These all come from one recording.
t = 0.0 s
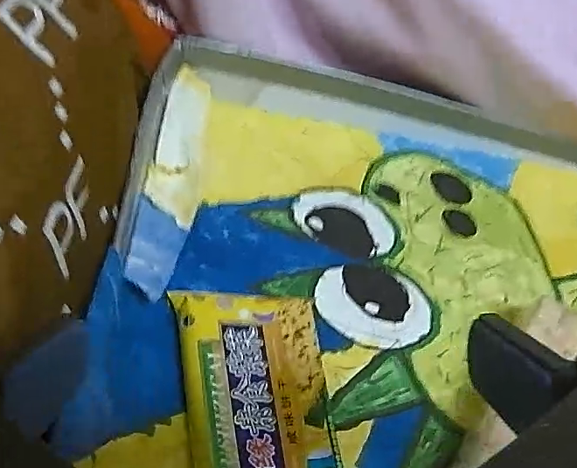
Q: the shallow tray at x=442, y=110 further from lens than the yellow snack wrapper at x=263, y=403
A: yes
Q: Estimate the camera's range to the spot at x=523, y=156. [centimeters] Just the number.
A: 35.9
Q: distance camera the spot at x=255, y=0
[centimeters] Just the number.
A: 30.8
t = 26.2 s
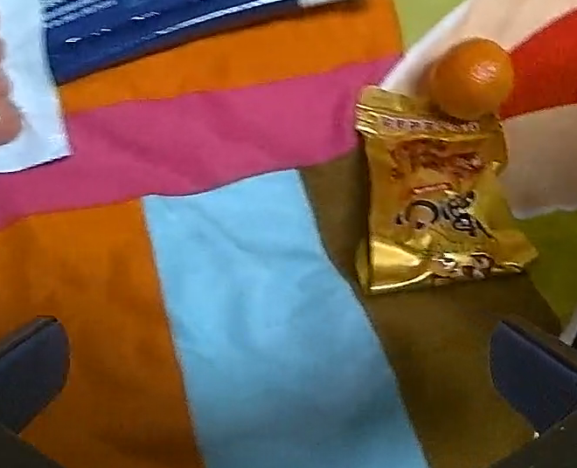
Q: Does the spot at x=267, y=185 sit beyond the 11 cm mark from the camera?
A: yes
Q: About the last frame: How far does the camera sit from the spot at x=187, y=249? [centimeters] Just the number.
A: 21.9
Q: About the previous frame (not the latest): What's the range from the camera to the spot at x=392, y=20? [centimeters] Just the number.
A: 31.2
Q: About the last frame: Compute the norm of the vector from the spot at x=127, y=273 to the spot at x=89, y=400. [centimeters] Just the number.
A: 4.6
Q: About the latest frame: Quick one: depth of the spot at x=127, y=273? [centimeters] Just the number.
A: 21.2
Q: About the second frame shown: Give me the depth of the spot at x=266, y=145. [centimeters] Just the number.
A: 24.7
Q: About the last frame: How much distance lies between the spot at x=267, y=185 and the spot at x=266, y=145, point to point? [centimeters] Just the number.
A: 1.7
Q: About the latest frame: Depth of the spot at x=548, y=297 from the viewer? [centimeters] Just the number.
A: 21.5
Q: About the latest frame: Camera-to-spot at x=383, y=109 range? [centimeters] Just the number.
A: 26.4
